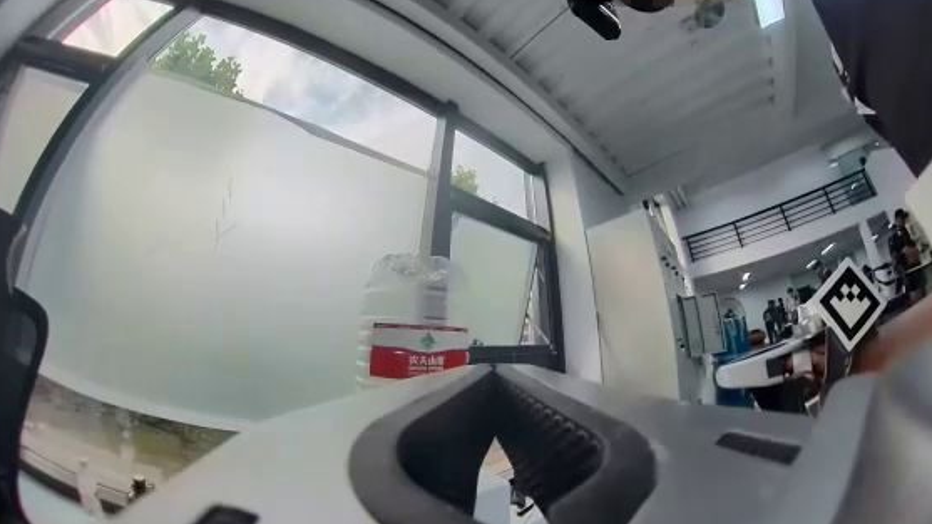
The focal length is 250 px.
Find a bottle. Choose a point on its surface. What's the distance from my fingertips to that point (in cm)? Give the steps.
Where the fingertips would meet: at (507, 358), depth ≈ 11.0 cm
Bottle: at (414, 312), depth ≈ 44.5 cm
Ahead = object depth - fingertip depth = 44.5 - 11.0 = 33.5 cm
Right of the fingertips ≈ -14.8 cm
Down from the fingertips ≈ 7.5 cm
Total distance = √(ahead² + right² + down²) = √(33.5² + (-14.8)² + 7.5²) = 37.4 cm
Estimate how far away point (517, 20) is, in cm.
125.4
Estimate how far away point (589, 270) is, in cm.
149.9
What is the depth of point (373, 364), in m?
0.410
